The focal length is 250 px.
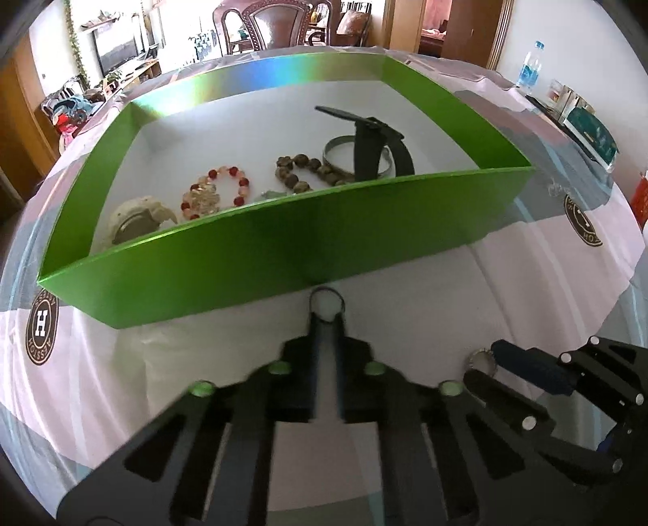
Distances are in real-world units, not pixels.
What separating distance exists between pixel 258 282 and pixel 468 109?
0.181 m

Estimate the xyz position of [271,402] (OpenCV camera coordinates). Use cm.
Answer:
(-1.6, 4.5, 6.6)

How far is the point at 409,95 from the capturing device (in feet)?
0.634

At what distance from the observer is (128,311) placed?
4.04 inches

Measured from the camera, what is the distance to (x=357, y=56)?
195 millimetres

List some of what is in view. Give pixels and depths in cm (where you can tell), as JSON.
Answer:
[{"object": "thin dark metal ring", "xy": [326, 302]}, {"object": "brown bead bracelet", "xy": [308, 172]}, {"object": "open green cardboard box", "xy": [284, 259], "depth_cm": 10.5}, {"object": "silver bangle", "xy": [327, 150]}, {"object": "red-and-clear bead bracelet", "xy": [214, 197]}]

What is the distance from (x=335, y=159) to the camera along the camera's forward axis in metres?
0.198

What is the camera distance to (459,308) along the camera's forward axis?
5.35 inches

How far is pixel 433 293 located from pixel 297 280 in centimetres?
8.2

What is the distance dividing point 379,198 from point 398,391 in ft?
0.218

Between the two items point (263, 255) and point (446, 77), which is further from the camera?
point (446, 77)

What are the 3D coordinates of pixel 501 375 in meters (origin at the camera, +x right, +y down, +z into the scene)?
(0.109, 0.073, 0.112)

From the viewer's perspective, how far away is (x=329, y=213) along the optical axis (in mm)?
87

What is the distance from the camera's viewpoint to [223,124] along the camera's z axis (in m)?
0.219

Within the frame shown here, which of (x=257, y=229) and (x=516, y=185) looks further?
(x=516, y=185)

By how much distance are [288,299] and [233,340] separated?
3.9 cm

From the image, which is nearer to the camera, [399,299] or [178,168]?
[399,299]

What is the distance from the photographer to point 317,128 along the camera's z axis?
0.734 feet
